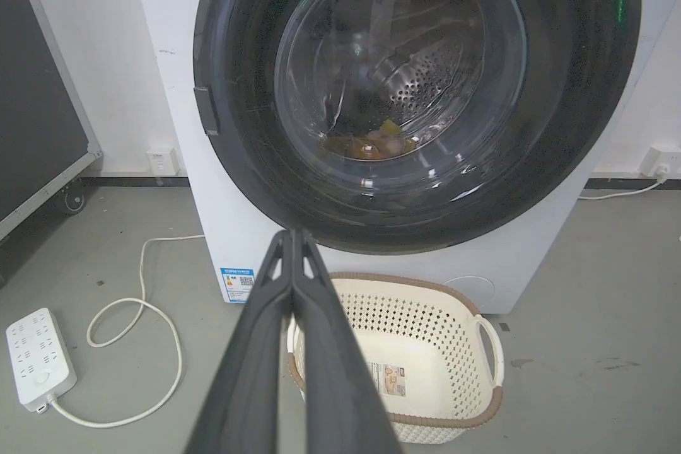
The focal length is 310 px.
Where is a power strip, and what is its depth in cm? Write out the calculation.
Location: (45, 376)
Endpoints: (13, 370), (66, 351)
Span in the image = √((66 − 13)² + (370 − 351)²) = 56 px
Real span ≈ 10.9 cm
Depth = focal length × real span ÷ span in the image = 310 × 10.9 ÷ 56 = 60.3 cm
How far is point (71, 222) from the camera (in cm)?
106.8
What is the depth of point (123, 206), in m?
1.124
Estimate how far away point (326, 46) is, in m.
0.400
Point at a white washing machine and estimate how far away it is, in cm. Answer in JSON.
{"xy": [395, 123], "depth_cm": 45.6}
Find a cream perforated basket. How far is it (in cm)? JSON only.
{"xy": [417, 323], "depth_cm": 60.7}
